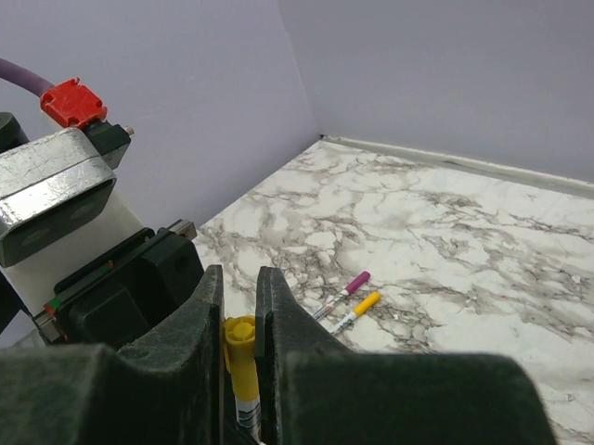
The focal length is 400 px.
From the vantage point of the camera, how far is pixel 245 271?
2.194 feet

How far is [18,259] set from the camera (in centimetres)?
12.9

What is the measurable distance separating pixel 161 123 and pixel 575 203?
2.227 ft

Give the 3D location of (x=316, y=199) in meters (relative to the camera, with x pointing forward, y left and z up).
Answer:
(0.766, -0.036, 0.043)

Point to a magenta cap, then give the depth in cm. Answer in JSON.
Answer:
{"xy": [360, 279], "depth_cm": 56.6}

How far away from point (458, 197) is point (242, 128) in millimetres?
462

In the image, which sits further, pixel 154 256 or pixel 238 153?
pixel 238 153

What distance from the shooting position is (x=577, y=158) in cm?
60.4

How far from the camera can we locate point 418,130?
785mm

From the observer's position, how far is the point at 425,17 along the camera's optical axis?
632 mm

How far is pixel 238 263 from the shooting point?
2.260 feet

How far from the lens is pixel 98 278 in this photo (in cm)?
15.2

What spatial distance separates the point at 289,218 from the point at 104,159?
1.988ft

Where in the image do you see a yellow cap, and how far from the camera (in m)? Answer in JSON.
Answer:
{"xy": [358, 308], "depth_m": 0.528}

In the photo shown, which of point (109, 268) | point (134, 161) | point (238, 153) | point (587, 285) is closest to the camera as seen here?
point (109, 268)

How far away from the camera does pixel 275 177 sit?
885mm

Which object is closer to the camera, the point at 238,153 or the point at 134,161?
the point at 134,161

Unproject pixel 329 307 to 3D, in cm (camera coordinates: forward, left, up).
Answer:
(55.0, -4.3, -11.5)

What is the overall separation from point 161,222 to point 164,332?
2.512 ft
